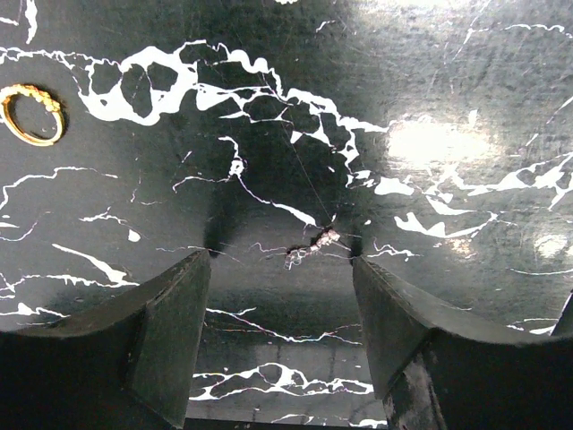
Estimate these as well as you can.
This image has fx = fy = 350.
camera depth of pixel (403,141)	12.6 cm
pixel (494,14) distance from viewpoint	10.6 cm
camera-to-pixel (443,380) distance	6.7 cm
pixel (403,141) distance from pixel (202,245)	9.2 cm
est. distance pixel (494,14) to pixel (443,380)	10.7 cm
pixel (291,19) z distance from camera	10.9 cm
